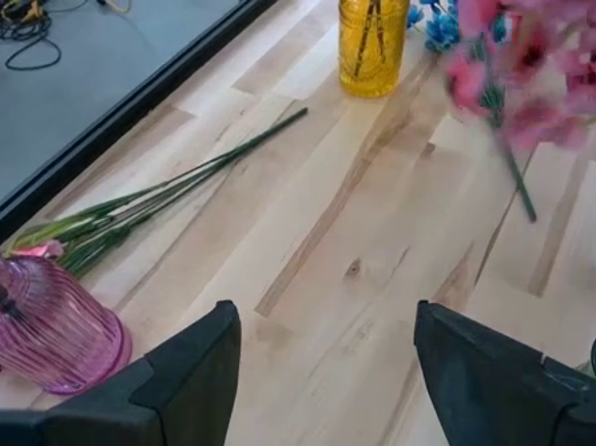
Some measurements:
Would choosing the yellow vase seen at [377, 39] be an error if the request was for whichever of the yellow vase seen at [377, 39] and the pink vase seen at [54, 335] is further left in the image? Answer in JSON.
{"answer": "yes"}
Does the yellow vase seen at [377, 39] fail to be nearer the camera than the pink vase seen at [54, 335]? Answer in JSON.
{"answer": "yes"}
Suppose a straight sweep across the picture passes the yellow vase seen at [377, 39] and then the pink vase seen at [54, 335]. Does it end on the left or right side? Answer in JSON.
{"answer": "left"}
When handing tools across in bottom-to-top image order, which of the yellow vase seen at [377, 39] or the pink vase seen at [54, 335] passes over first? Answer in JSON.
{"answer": "the pink vase"}
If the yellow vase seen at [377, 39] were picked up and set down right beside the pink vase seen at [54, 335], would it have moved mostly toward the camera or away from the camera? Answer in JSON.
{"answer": "toward the camera"}
